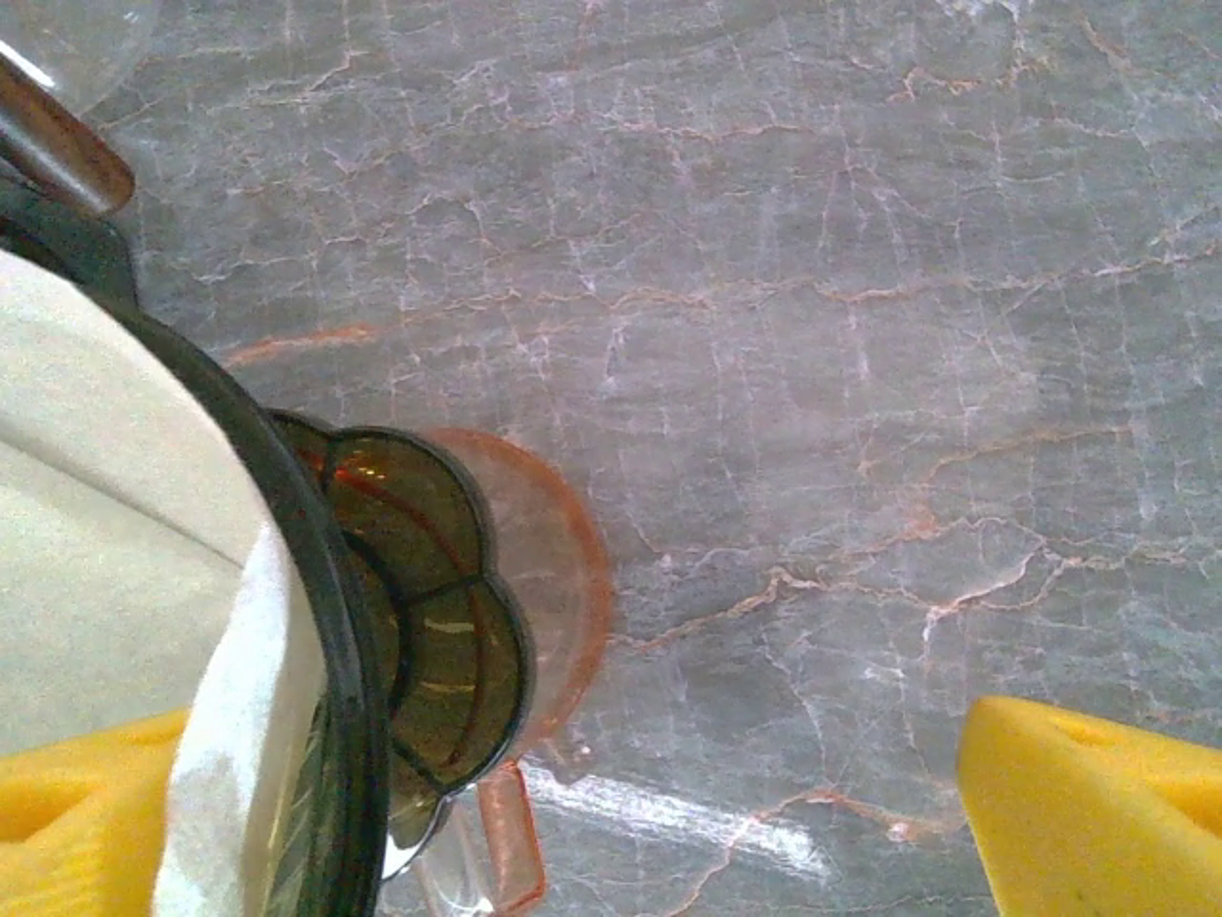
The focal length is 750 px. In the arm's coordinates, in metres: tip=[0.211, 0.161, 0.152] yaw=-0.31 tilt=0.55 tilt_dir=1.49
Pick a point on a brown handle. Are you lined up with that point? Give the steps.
Brown handle: at (48, 144)
Going straight down, the gripper lands at: (683, 599)
Offset right in the picture ≈ -0.173 m
Offset up in the picture ≈ 0.130 m
Picture right, in the arm's axes = (cos(yaw), sin(yaw)) = (cos(-0.31), sin(-0.31)) = (0.952, -0.305)
Picture up, in the arm's axes = (-sin(yaw), cos(yaw)) = (0.305, 0.952)
Move = offset right × picture right + offset up × picture up = -0.173 × (0.952, -0.305) + 0.130 × (0.305, 0.952) = (-0.125, 0.177) m
Goal = tip + move = (0.211, 0.161) + (-0.125, 0.177) = (0.086, 0.338) m
Length of the move = √((-0.125)² + 0.177²) = 0.217 m
Lined up (within 0.02 m)? 0.217 ≥ 0.02, so no
